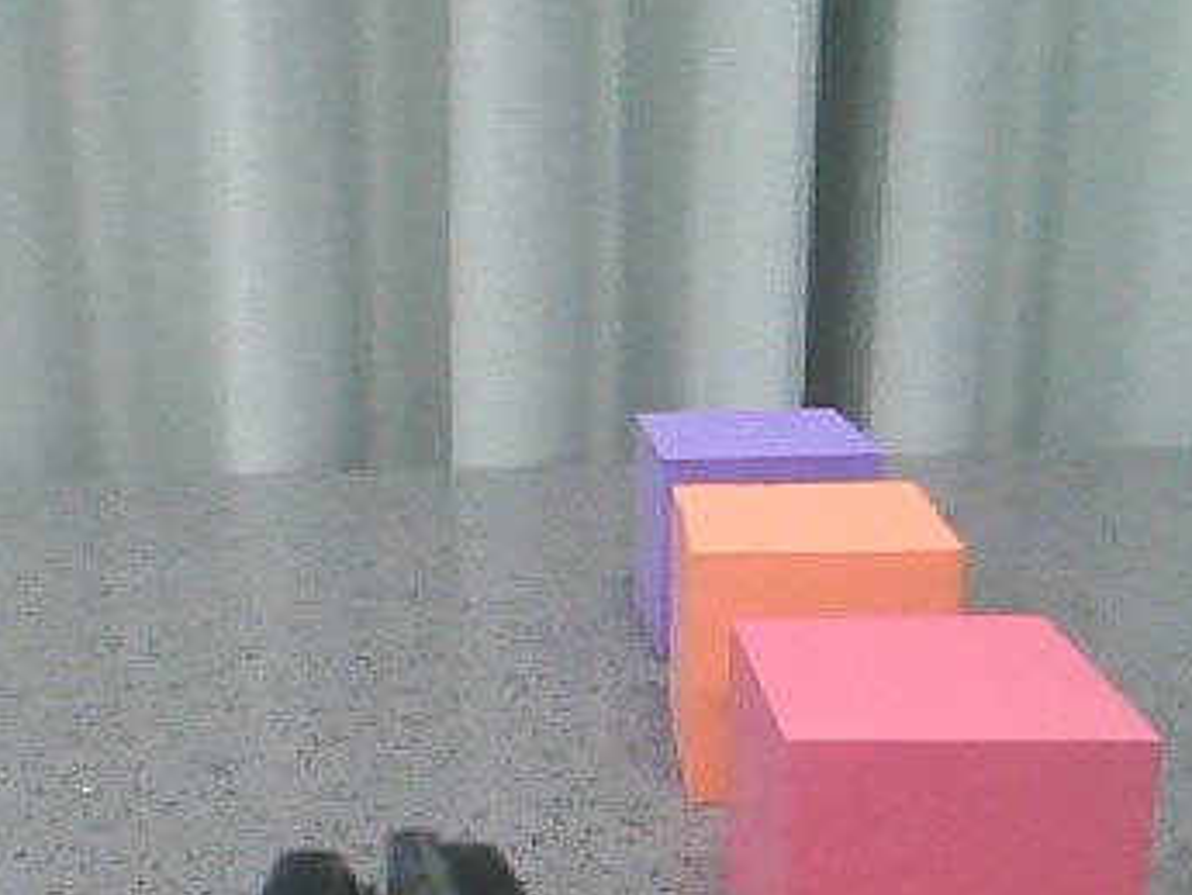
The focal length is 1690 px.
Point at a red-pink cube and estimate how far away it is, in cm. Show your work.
Pixel: (948, 782)
Edge pixels: (730, 837), (1152, 837)
Span in pixels = 1152 − 730 = 422 px
True span ≈ 7.4 cm
Distance from the camera = focal length × true span ÷ span in pixels = 1690 × 7.4 ÷ 422 = 29.6 cm
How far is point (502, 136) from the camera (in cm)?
67.2
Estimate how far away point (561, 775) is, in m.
0.415
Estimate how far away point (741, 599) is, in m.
0.380
